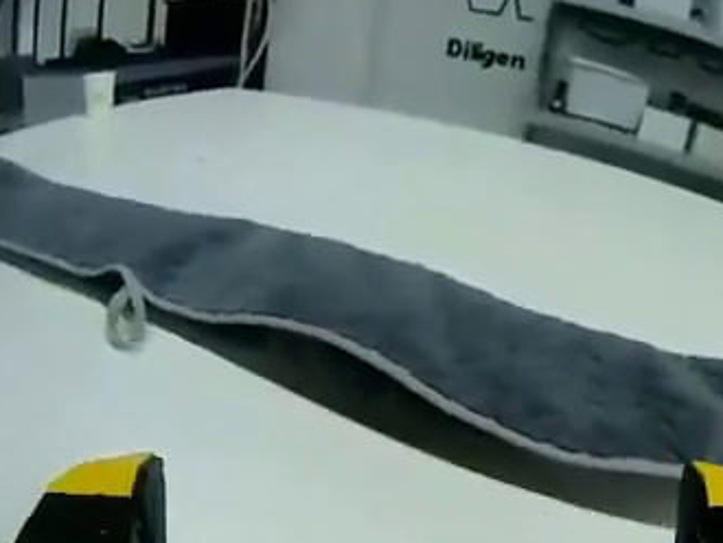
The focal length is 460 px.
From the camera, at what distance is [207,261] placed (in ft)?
0.995

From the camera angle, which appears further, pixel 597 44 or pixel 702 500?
pixel 597 44

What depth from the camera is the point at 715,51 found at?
171.4 centimetres

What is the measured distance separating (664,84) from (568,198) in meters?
2.103

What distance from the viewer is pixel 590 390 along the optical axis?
0.201 metres

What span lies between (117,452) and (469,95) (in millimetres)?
2635

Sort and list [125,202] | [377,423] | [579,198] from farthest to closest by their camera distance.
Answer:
1. [579,198]
2. [125,202]
3. [377,423]

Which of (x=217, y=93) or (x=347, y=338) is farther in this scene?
(x=217, y=93)

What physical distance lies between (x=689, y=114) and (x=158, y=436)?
2.697 m

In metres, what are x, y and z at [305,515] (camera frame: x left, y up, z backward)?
(0.024, -0.097, -0.166)

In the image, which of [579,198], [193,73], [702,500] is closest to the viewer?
[702,500]

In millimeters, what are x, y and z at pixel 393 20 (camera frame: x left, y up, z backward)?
(-160, 1479, -2448)

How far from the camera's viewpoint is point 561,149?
2256 millimetres

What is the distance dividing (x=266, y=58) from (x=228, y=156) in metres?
2.474

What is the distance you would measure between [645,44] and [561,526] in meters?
2.589

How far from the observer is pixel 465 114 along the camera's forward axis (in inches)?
99.33

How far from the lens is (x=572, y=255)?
41.1cm

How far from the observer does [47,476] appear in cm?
15.6

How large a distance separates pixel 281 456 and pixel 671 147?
218.4 centimetres

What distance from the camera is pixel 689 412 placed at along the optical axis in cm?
17.7

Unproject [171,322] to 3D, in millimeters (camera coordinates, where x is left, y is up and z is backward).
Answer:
(117, -32, -267)

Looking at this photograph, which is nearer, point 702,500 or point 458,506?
point 702,500

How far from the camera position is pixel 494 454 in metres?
0.200
